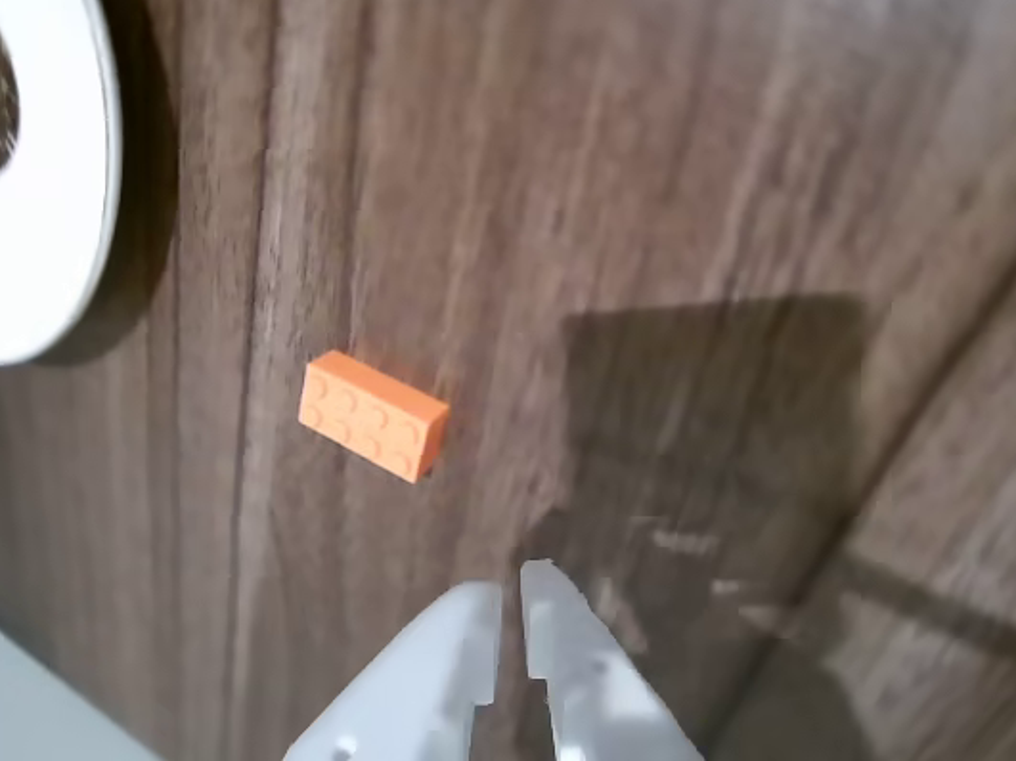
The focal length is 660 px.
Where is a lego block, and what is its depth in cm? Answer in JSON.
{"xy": [354, 406], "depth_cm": 15.7}
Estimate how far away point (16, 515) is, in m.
0.285
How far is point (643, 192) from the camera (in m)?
0.122
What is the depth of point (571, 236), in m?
0.131
